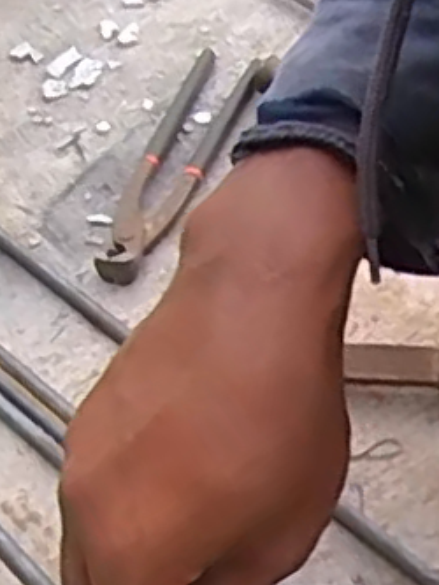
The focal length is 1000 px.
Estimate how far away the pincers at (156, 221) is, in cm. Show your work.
Endpoints: (256, 57), (108, 283)
Real size ~ 18.5 cm
Size in the image = sqrt((256 - 108)**2 + (283 - 57)**2) = 270 px
Distance from the camera = focal length * real size / size in the image = 1000 * 18.5 / 270 = 68.5 cm
